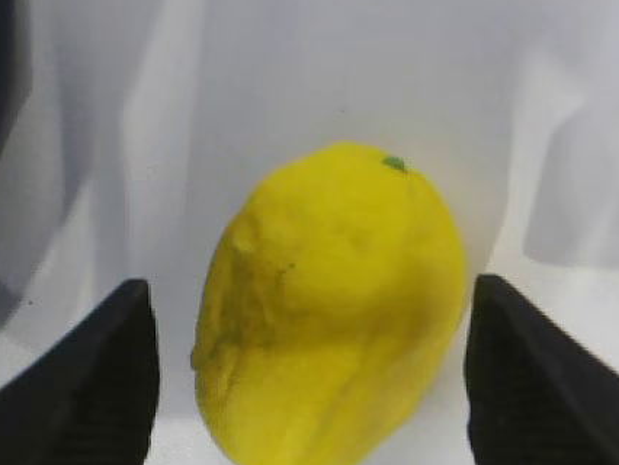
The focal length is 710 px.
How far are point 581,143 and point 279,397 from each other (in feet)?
0.25

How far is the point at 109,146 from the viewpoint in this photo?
20.1 cm

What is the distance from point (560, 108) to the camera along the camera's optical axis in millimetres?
139

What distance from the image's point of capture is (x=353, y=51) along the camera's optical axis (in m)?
0.16

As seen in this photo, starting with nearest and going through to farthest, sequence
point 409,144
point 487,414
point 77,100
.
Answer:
point 487,414
point 409,144
point 77,100

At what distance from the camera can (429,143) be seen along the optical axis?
15.3cm

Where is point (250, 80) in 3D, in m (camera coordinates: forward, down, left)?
(0.174, -0.038, 0.015)

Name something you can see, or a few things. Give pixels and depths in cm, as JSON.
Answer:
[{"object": "lemon", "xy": [332, 305], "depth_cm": 12.6}]

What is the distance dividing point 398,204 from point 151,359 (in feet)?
0.16

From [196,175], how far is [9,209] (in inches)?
3.01

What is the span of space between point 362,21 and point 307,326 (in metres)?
0.07

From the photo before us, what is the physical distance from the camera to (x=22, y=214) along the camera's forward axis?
0.22 m

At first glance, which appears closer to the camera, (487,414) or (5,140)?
(487,414)

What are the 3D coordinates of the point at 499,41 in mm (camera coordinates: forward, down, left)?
(143, -39, -39)

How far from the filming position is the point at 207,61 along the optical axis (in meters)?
0.18

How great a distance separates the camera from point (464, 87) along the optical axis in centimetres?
14.8

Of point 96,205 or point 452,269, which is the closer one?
point 452,269

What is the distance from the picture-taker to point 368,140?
0.16m
